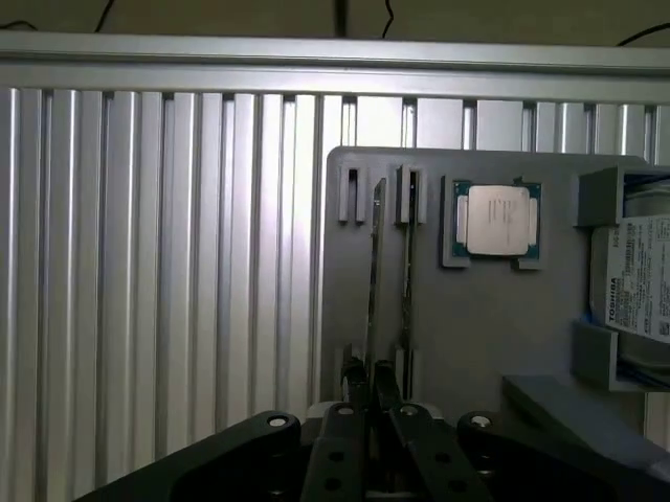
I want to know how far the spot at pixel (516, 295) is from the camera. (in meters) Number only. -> 0.263
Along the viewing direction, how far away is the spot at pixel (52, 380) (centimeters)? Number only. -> 27.2
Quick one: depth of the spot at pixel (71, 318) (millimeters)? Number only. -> 272
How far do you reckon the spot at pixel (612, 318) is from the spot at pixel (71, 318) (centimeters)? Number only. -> 33.6
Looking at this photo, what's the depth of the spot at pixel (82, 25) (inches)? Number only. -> 44.6
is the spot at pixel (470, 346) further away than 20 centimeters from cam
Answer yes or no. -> yes
